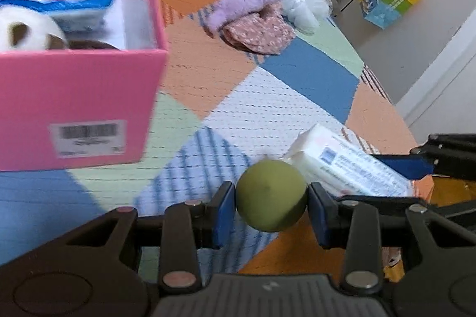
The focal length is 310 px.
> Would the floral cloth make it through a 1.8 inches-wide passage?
No.
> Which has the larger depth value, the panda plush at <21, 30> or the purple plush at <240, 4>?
The purple plush.
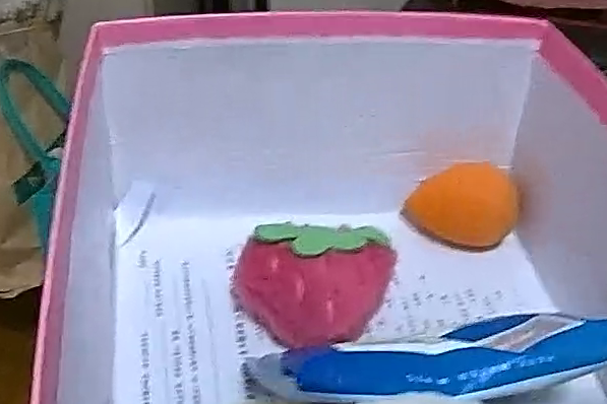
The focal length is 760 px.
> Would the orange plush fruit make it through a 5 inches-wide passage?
Yes.
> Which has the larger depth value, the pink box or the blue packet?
The pink box.
